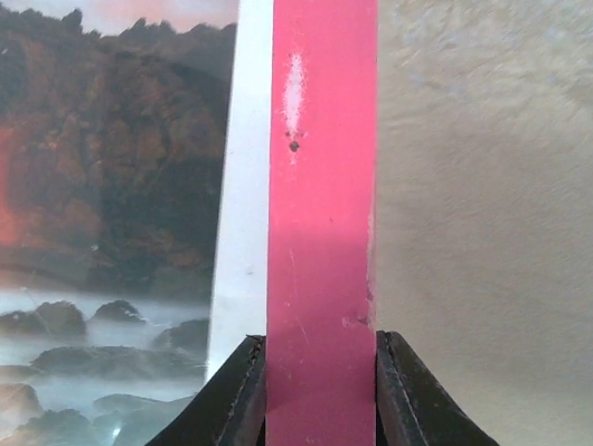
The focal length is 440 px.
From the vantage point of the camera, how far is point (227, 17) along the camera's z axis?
17.4 cm

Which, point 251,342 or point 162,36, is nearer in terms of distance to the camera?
point 251,342

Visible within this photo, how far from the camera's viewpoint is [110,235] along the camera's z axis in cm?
16.4

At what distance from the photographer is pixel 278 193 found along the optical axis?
87 millimetres

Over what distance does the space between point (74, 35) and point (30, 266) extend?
92 millimetres

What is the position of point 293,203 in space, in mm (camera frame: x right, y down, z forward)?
(0, -4, 87)

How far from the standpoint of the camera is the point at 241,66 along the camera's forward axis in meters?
0.170

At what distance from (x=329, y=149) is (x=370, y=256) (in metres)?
0.022

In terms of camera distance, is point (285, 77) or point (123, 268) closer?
point (285, 77)

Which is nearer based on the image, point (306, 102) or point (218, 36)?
point (306, 102)

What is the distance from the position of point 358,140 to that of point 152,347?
0.369ft

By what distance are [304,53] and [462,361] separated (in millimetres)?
120

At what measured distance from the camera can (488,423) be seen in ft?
0.492

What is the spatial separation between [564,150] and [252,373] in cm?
15.0

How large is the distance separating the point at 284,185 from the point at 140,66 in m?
0.118

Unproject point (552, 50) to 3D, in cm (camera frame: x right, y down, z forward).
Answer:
(10.3, -6.9, 16.7)

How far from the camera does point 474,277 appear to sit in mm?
157

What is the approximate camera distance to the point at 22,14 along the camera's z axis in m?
0.180

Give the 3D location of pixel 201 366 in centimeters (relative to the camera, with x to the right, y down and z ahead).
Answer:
(-3.3, 5.0, 15.5)

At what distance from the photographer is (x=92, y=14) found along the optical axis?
0.583 ft

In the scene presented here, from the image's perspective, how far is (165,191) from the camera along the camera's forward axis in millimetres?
165
